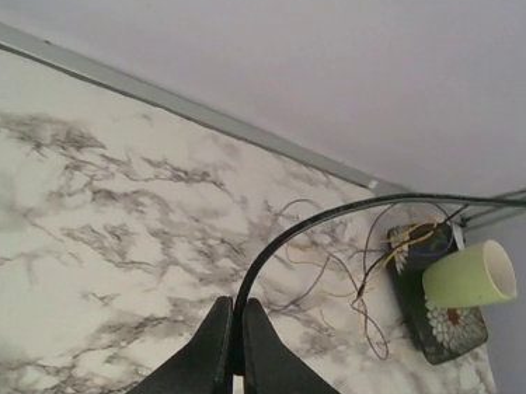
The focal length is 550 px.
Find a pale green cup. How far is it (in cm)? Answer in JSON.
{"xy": [474, 278], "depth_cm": 72.2}
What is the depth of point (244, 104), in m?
0.658
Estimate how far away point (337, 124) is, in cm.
71.3
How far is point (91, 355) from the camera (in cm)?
44.4
